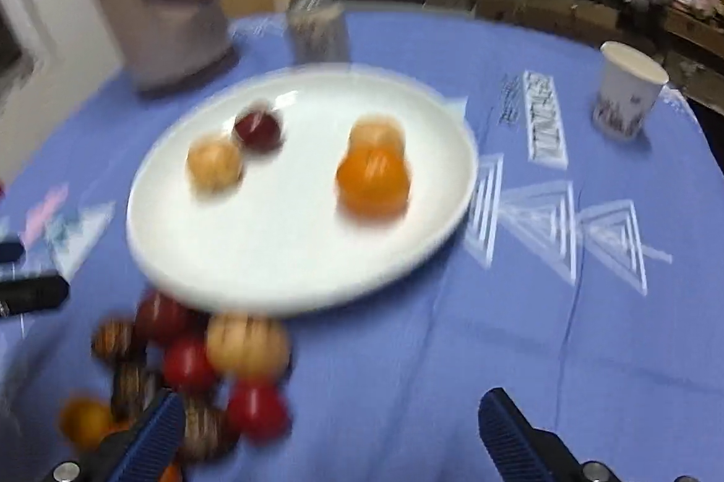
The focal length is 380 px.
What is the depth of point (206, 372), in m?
0.193
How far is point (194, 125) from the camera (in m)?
0.307
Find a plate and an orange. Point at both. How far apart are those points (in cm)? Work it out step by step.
Plate: at (269, 247), depth ≈ 24.6 cm
Orange: at (372, 174), depth ≈ 21.8 cm
Gap in the image plane ≈ 7.7 cm
Depth gap = 24.6 − 21.8 = 2.8 cm
Total distance = √(gap in the image plane² + depth gap²) = √(7.7² + 2.8²) = 8.2 cm
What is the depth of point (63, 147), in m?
0.410
